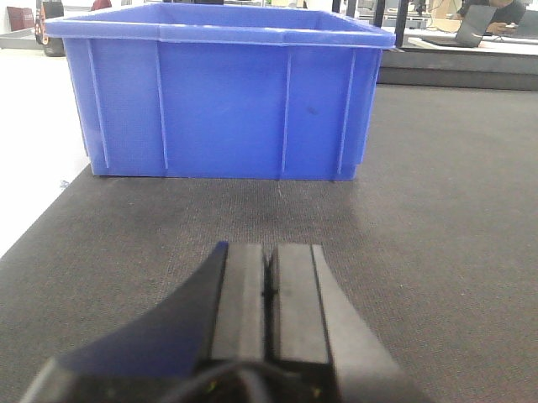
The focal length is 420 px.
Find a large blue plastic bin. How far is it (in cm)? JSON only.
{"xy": [222, 92], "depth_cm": 44.0}
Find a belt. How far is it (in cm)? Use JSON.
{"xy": [437, 234], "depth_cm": 40.0}
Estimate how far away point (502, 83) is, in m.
1.022
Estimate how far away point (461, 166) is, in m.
0.569
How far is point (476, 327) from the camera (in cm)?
29.0
